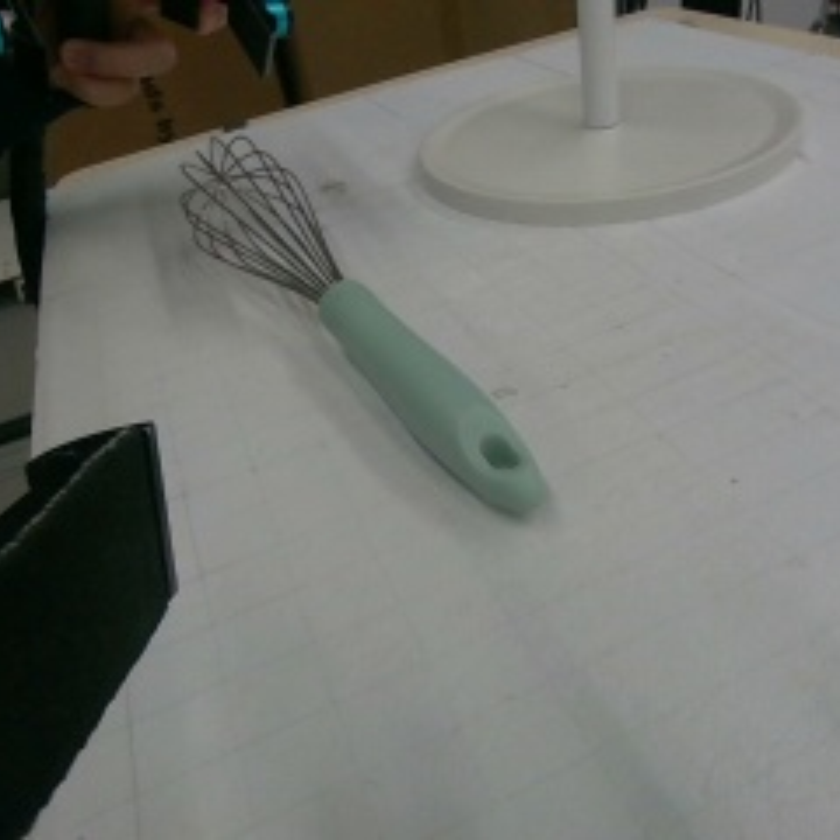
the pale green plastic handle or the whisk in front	The pale green plastic handle
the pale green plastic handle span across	0.024 meters
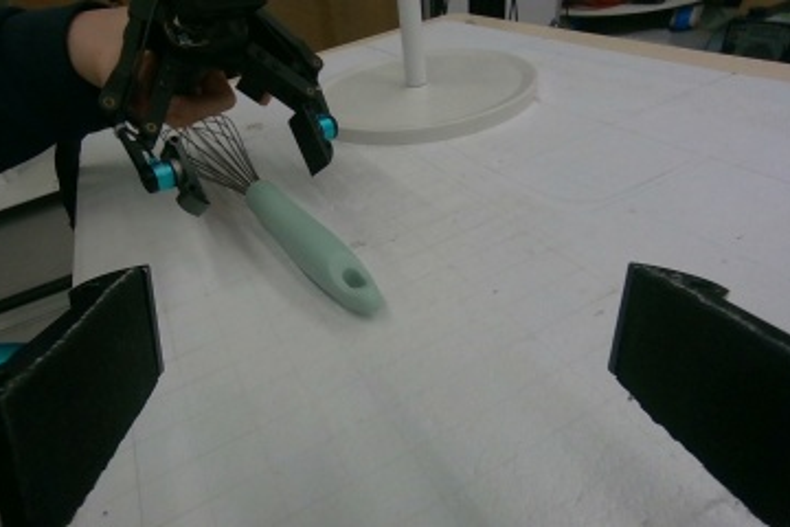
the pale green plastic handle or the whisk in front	The pale green plastic handle
